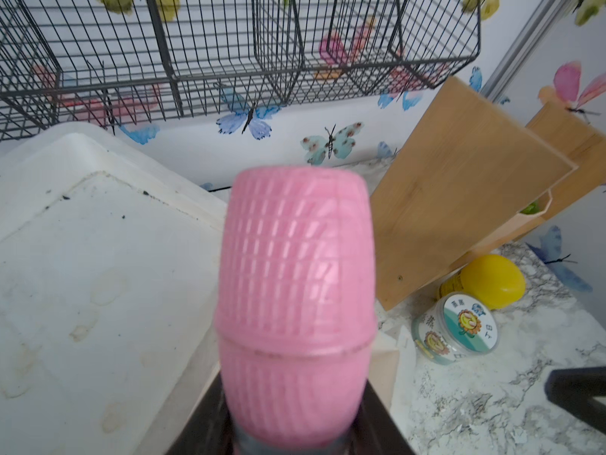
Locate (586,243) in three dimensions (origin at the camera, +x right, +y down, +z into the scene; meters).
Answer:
(0.570, 0.030, 0.552)

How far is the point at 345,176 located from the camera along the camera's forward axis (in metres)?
0.064

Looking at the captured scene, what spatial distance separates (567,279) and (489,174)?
0.531 meters

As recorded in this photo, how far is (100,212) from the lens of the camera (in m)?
0.182

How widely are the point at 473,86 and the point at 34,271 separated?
77.5 centimetres

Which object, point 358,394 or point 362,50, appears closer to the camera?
point 358,394

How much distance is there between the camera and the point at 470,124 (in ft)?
0.856

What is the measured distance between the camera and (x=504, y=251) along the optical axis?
57.7cm

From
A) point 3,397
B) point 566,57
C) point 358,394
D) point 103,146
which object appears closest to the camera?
point 358,394

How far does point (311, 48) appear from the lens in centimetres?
38.9

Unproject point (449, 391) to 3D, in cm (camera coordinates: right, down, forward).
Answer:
(22.2, 23.4, 39.8)

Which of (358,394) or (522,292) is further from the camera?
(522,292)

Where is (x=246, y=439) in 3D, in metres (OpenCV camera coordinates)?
(-0.014, 0.048, 0.060)

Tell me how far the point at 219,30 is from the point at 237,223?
14.01 inches

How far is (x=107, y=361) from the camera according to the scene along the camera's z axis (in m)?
0.135

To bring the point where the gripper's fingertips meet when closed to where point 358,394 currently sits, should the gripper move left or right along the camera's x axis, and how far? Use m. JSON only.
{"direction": "right", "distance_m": 0.019}

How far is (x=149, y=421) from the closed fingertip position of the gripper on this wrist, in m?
0.090

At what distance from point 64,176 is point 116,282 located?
0.096 metres

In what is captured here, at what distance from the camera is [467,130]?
0.264 m

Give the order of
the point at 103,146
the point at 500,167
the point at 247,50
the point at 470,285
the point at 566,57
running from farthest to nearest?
the point at 566,57 → the point at 470,285 → the point at 247,50 → the point at 500,167 → the point at 103,146

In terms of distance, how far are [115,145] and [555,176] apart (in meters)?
0.354

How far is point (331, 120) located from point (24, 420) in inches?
21.97

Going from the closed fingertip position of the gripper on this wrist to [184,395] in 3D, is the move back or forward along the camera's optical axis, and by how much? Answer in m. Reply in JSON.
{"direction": "forward", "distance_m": 0.040}

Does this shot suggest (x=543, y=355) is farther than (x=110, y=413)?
Yes

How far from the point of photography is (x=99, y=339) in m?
0.140

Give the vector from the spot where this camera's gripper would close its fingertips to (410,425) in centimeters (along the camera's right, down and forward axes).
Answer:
(15.6, 20.8, 26.9)

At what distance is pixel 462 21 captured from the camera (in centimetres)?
49.8
